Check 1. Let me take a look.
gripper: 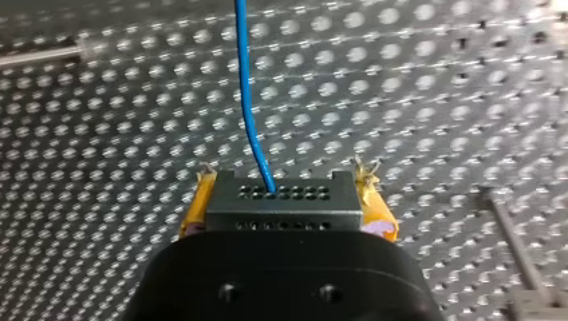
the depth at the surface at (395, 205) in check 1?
12 in
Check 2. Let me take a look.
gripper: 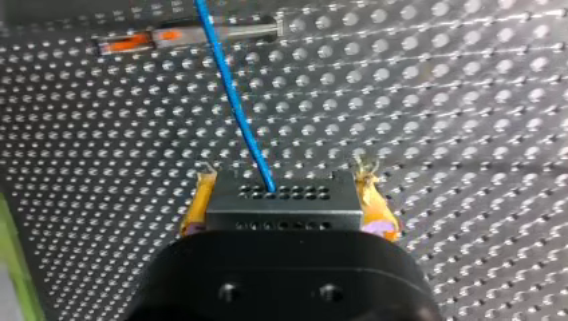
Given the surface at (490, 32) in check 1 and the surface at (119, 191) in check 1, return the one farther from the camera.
the surface at (119, 191) in check 1
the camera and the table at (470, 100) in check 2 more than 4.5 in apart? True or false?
true
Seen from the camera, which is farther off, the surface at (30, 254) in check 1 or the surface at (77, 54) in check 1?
the surface at (30, 254) in check 1
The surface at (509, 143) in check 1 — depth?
10 in
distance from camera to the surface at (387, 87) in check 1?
10 in
